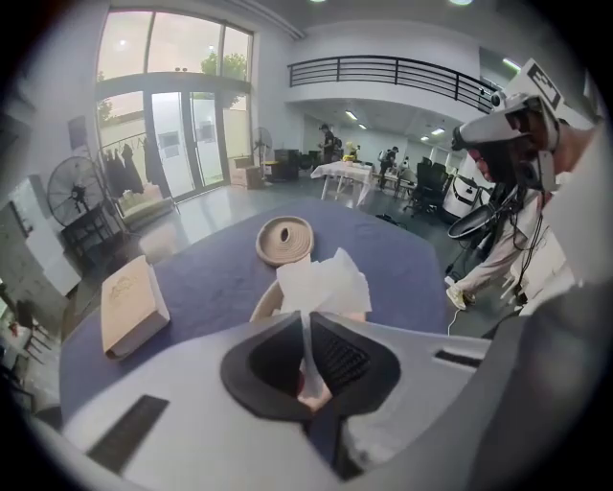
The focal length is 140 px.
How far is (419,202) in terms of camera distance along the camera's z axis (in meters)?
2.438

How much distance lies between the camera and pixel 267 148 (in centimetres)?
354.7

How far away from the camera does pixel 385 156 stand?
3.706 meters

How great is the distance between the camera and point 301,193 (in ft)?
10.460

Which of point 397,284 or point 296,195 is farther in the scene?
point 296,195

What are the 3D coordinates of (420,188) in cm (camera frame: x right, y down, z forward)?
(221.8, -103.6, 222.2)

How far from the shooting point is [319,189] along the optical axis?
3505 mm

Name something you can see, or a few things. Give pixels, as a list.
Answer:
- box (261, 304)

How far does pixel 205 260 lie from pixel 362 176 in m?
1.632

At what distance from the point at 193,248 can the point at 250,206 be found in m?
2.299

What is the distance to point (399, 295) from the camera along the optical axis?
0.928 ft

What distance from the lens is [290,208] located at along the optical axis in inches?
23.94

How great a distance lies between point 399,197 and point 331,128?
433.8 centimetres

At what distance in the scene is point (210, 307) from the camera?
24.2 centimetres

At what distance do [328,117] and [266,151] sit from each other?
11.912 feet

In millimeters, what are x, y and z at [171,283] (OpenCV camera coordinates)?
(-319, 99, 269)

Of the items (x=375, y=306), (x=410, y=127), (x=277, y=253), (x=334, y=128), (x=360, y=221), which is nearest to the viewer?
(x=375, y=306)

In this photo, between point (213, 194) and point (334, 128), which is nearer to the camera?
point (213, 194)
